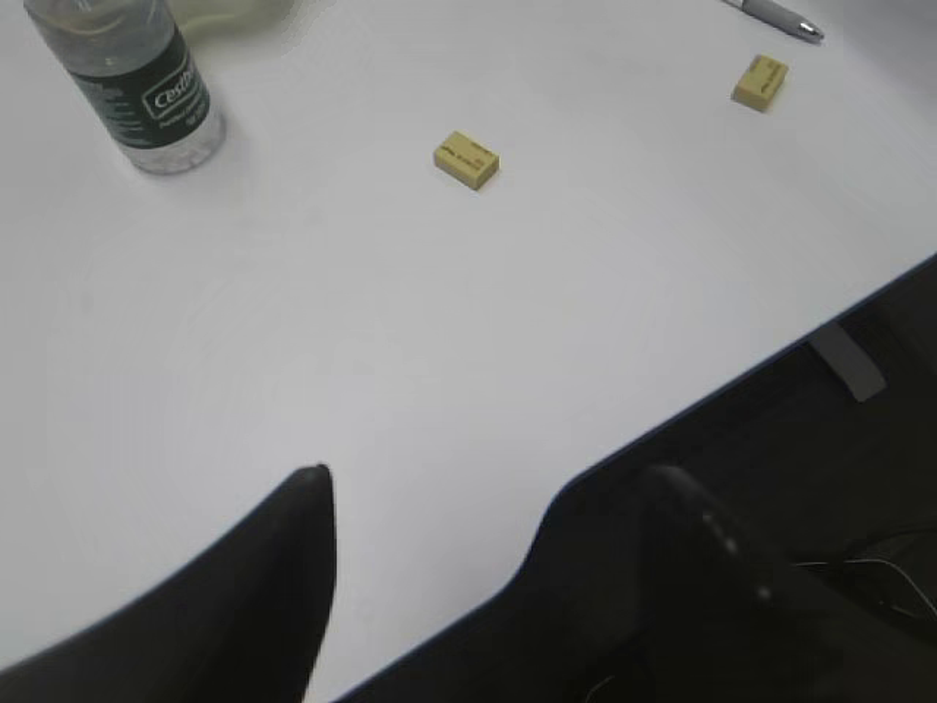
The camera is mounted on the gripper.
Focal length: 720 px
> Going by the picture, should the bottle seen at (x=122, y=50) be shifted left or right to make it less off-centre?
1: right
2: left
1
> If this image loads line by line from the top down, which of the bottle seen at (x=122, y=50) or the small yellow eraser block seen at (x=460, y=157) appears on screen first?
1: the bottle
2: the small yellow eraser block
1
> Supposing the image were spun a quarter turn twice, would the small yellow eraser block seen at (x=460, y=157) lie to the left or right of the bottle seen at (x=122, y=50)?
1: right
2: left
2
